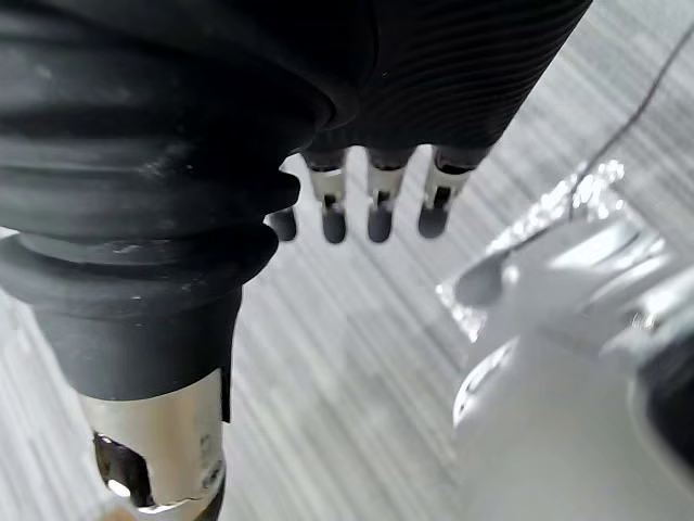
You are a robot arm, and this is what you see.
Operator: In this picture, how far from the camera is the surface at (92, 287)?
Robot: It's roughly 4.7 cm from the lens.
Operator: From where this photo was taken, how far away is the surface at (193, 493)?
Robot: 6.8 cm or so.
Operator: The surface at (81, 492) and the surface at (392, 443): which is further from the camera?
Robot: I think the surface at (81, 492).
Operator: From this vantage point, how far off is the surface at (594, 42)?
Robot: The depth is 54.4 cm.
